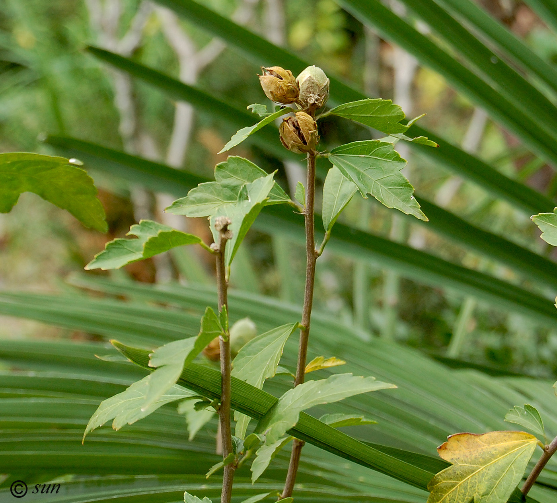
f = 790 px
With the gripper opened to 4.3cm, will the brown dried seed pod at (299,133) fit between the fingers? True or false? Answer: true
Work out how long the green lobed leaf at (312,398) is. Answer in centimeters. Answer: 6.5cm
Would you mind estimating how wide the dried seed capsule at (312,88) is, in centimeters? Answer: 1.4cm
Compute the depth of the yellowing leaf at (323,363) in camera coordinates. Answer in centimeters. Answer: 41.7cm
